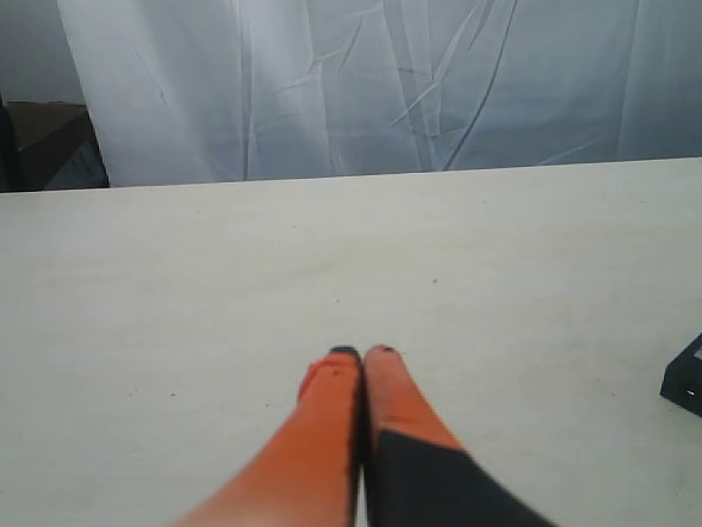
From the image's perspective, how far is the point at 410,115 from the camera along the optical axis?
2.690ft

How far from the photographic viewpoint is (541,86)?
79.7 centimetres

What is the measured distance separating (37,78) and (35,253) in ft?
1.51

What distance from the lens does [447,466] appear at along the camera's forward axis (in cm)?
7.8

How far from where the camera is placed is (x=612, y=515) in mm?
316

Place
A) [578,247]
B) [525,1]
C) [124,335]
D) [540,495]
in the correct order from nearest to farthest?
[540,495] → [124,335] → [578,247] → [525,1]

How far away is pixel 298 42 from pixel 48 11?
0.38m

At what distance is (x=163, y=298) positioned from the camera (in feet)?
1.66

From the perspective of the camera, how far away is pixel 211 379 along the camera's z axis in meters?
0.42

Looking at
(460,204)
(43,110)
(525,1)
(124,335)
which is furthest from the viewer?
(43,110)

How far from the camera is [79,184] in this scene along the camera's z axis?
3.048 ft

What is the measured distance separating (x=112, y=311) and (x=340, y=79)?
1.489 feet

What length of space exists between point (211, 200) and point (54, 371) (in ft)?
0.93

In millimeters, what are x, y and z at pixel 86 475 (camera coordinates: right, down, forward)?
(-154, 123, 355)

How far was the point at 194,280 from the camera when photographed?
20.74 inches

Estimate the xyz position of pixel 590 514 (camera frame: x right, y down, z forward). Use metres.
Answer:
(0.126, 0.131, 0.317)

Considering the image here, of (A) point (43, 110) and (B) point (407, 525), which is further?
(A) point (43, 110)

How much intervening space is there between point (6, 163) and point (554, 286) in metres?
0.72

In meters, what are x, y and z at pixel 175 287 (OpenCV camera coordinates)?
(-0.153, 0.021, 0.519)

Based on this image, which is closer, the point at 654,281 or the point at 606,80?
the point at 654,281

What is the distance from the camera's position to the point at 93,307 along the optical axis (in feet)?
1.64

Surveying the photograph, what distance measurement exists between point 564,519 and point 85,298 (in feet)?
1.33

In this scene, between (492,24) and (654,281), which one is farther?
(492,24)
